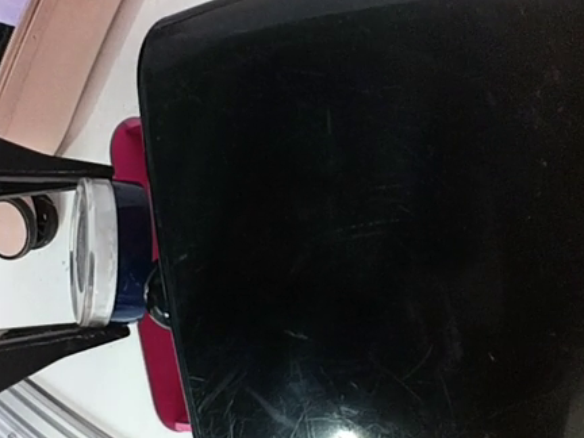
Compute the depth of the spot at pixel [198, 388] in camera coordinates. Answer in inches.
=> Looks like 5.0 inches.
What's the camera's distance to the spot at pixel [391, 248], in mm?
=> It's 109 millimetres away.
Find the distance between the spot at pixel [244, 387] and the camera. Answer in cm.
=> 12.4 centimetres from the camera.
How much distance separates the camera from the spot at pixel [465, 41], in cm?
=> Roughly 10.2 centimetres.
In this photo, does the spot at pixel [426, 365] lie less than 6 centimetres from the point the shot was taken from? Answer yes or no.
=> no
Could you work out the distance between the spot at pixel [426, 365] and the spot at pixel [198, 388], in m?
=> It's about 0.066 metres.
